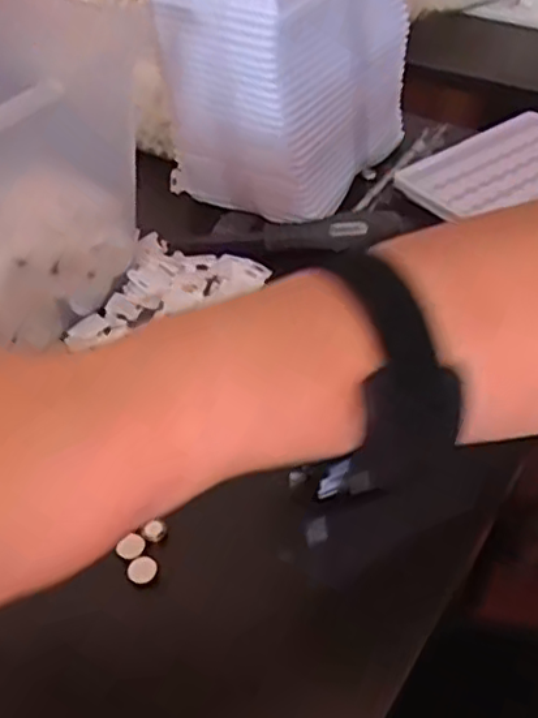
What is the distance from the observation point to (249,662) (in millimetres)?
359

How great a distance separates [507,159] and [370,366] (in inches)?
12.74

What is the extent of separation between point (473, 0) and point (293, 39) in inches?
13.02

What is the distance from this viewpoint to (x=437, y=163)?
499 mm

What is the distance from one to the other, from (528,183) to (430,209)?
2.56 inches

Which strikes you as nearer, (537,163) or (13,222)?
(13,222)

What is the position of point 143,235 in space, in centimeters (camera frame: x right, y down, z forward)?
(-7.7, -7.6, 47.5)

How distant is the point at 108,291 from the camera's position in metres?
0.431

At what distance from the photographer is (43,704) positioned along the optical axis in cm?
35.1

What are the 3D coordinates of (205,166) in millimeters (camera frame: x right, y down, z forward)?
(-39, -117, 470)

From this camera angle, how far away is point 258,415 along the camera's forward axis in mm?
216

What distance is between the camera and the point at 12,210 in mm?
388

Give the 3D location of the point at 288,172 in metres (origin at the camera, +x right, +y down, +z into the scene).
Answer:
(0.011, -0.106, 0.439)

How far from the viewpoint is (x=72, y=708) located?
1.156ft

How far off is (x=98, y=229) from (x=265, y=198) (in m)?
0.107

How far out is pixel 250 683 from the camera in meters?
0.356

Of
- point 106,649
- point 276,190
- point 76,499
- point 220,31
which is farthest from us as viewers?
point 276,190

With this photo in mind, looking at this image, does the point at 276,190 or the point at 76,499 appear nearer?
the point at 76,499

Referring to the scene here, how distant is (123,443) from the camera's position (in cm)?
20.7

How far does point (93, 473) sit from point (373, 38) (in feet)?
1.113

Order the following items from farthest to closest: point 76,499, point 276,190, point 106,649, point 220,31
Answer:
point 276,190, point 220,31, point 106,649, point 76,499

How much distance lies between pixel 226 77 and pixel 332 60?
0.195 ft
